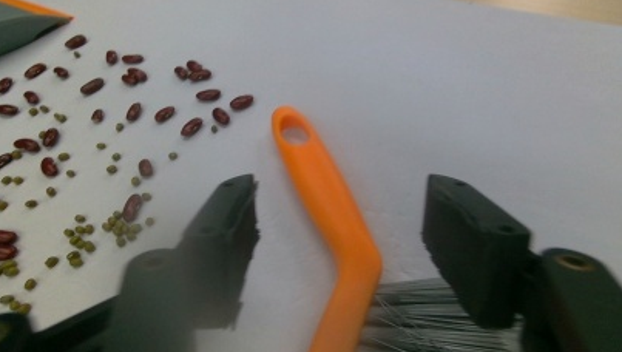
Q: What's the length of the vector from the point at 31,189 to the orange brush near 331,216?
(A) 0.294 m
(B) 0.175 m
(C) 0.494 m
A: (B)
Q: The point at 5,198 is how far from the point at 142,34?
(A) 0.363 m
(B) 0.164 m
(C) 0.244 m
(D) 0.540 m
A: (B)
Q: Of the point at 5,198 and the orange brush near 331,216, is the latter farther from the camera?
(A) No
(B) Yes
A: (A)
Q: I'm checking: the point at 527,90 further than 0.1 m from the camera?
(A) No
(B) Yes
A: (B)
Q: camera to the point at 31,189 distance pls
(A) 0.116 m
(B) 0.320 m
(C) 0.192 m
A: (C)
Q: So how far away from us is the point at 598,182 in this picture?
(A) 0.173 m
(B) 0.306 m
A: (A)
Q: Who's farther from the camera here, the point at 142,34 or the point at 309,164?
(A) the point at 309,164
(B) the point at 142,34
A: (B)
